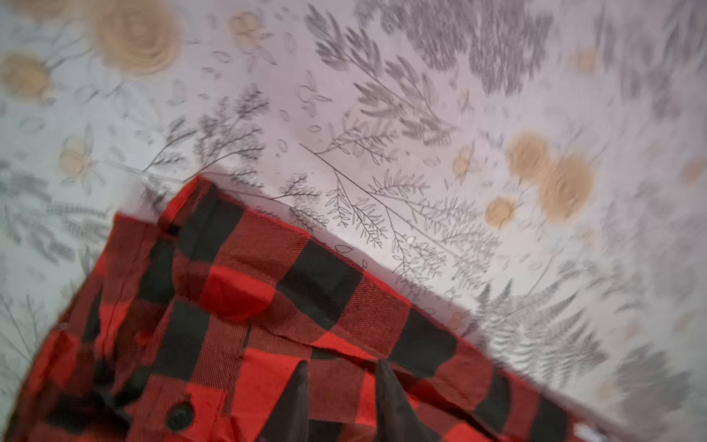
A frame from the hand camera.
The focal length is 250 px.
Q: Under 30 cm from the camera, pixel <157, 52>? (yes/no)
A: yes
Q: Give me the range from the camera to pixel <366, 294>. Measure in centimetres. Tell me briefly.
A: The distance from the camera to pixel <366, 294> is 16.8 cm.
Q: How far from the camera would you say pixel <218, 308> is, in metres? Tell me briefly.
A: The depth of pixel <218, 308> is 0.153 m.
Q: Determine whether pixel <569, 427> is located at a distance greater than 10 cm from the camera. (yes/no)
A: yes
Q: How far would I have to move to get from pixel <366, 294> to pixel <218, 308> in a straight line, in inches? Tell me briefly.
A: The estimated distance from pixel <218, 308> to pixel <366, 294> is 3.7 in.
